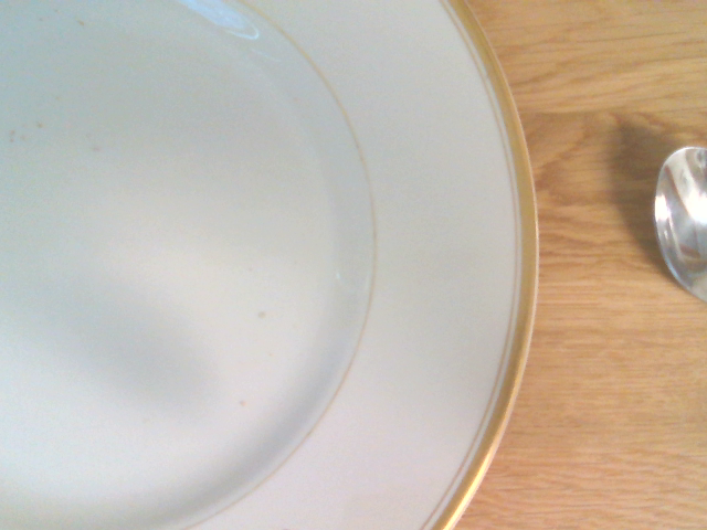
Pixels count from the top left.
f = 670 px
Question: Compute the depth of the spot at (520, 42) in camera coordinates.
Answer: I'd estimate 8.2 inches.

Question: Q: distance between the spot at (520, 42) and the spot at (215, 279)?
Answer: That's roughly 4.7 inches.

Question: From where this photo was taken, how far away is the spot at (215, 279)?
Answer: Roughly 8.1 inches from the viewpoint.

